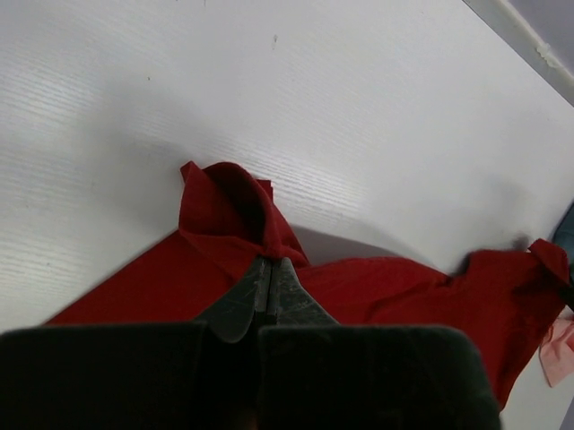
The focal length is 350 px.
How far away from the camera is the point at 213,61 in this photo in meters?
0.255

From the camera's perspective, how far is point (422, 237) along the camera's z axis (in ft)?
1.307

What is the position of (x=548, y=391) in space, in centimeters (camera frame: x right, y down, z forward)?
(48.1, 31.8, 64.6)

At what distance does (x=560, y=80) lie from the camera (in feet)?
1.477

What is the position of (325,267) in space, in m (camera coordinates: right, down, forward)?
(0.034, 0.045, 0.336)

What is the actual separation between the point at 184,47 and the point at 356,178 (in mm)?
185

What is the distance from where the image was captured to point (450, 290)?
1.411 ft

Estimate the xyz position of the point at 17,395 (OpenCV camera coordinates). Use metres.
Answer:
(-0.023, 0.015, 0.030)

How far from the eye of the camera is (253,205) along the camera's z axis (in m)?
0.273

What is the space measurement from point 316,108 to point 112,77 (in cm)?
15.7

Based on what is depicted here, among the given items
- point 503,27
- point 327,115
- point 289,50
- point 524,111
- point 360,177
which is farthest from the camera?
point 524,111

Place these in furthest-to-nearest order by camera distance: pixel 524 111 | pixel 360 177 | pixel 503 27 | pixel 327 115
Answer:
pixel 524 111 → pixel 503 27 → pixel 360 177 → pixel 327 115

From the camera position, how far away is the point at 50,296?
243mm

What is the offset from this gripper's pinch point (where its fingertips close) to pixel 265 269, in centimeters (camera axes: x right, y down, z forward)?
(-0.2, 0.0, -3.2)

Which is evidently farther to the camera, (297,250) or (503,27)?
(503,27)

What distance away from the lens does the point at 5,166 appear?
8.49 inches

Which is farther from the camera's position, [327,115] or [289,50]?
[327,115]

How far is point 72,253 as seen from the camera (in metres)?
0.243

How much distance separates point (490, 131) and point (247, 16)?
1.011 feet

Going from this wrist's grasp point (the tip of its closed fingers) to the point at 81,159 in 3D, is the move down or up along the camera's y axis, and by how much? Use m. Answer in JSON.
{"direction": "up", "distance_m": 0.056}

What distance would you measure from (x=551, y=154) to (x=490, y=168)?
128 millimetres

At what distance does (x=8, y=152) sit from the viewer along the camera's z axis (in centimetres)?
21.5

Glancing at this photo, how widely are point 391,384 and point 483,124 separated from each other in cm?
44.5

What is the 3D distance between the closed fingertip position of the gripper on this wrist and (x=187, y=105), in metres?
0.161

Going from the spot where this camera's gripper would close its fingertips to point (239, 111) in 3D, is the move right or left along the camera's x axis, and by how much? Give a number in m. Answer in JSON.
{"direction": "left", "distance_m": 0.033}

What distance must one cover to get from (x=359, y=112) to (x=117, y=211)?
221mm

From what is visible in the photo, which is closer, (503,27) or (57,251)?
(57,251)
